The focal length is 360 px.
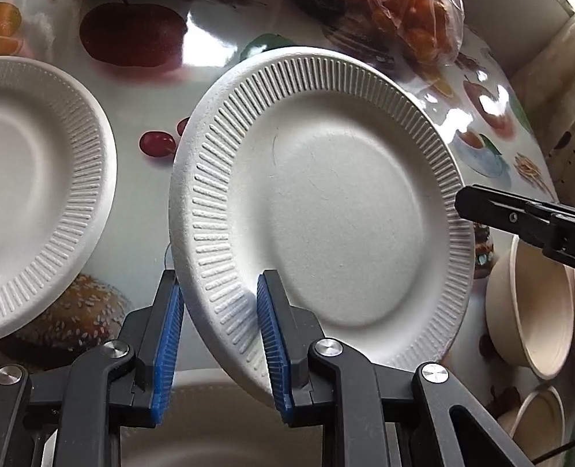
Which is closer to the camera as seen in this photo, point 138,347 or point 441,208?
point 138,347

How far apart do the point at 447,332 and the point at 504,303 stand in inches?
3.62

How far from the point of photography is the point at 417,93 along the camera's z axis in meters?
0.331

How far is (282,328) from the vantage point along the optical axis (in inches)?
3.60

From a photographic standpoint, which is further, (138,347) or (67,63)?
(67,63)

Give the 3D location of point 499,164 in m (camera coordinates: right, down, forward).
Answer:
(0.254, -0.070, 0.360)

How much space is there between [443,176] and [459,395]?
0.499ft

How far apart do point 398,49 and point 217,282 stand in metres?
0.355

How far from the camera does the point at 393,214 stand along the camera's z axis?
7.02 inches

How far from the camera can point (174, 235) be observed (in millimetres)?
111

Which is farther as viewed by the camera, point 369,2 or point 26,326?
point 369,2

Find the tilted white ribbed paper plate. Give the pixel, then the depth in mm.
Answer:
[318, 202], 155 mm

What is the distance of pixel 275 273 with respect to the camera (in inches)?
4.74

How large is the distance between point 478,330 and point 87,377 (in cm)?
27.5

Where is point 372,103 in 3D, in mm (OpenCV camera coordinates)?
(48, -67, 178)

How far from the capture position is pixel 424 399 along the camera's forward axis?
6.8 centimetres

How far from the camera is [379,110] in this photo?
181 mm

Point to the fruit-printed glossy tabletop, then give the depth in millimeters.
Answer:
[133,81], 192 millimeters

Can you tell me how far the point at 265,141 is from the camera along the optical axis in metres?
0.144
